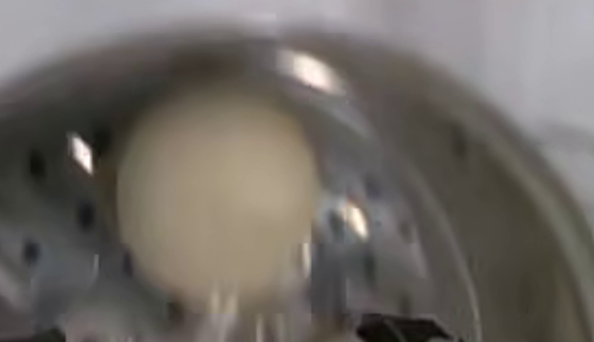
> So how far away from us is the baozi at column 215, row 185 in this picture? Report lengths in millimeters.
232 mm or so.
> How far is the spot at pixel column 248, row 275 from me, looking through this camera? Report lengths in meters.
It's about 0.242 m away.
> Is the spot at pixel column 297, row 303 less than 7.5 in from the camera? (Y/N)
N
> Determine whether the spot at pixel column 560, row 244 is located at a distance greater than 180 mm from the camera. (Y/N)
Y
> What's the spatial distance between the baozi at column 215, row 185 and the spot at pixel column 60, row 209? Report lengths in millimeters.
Around 60 mm.
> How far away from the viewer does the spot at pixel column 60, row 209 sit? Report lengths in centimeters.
Depth: 24.7 cm.
